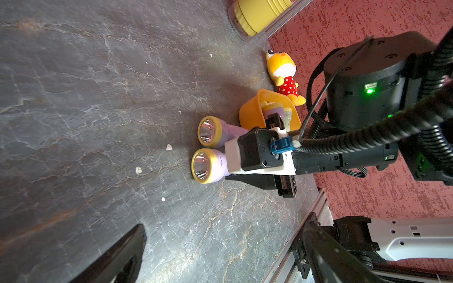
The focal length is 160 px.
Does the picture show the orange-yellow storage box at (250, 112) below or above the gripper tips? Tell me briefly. The orange-yellow storage box at (250, 112) appears above the gripper tips in the picture.
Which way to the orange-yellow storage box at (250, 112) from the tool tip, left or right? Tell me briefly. Right, judging by the image.
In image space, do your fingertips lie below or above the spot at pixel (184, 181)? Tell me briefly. The fingertips appear below the spot at pixel (184, 181) in the picture.
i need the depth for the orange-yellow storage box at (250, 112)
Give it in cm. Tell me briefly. Maybe 33.0 cm.
